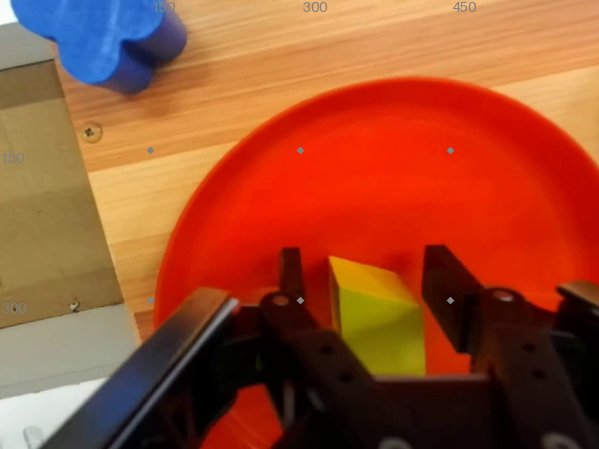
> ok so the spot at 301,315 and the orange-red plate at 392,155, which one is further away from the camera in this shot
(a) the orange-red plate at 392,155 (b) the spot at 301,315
a
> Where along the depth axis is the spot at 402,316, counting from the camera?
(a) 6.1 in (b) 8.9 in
a
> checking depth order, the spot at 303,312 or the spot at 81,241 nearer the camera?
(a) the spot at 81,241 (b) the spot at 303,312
b
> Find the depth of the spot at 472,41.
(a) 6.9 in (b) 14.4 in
a
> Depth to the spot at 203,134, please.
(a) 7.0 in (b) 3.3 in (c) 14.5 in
a
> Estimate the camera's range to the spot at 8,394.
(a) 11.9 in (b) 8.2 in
b
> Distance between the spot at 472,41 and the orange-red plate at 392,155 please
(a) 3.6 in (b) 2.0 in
b
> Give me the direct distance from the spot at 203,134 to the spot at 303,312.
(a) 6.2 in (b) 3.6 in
b
